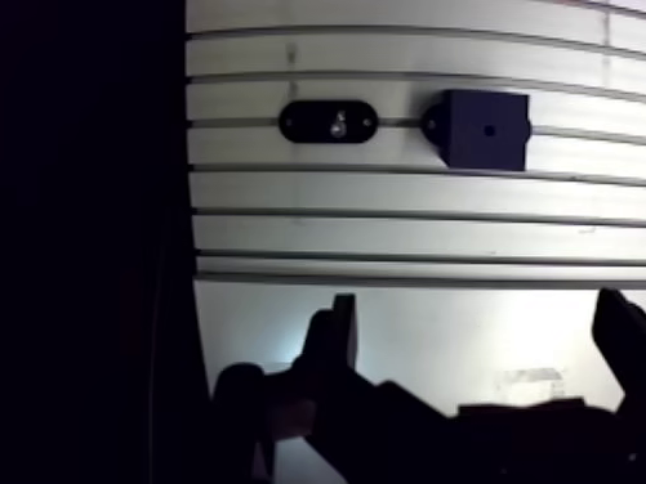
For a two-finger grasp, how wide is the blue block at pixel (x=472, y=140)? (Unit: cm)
7.4 cm
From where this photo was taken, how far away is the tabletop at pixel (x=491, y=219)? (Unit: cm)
54.7 cm
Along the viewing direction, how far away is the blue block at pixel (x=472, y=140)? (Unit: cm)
44.9 cm
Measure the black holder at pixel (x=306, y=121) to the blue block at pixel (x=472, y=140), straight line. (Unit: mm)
173 mm
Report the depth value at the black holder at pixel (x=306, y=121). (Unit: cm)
49.8 cm
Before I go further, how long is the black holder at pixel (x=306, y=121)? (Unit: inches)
4.2 in
